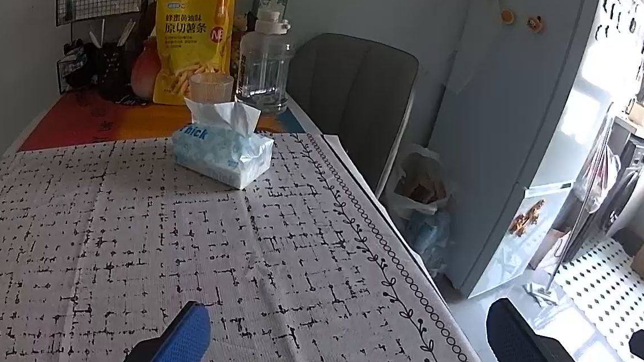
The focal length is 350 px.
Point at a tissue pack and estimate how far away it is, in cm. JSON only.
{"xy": [223, 150], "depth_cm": 48.1}
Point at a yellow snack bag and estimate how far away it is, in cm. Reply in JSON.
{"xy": [194, 48], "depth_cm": 66.1}
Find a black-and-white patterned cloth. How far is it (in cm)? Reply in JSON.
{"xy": [132, 251], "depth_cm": 35.0}
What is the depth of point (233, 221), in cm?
43.6
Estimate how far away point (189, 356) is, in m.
0.10
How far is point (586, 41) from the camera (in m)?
0.79
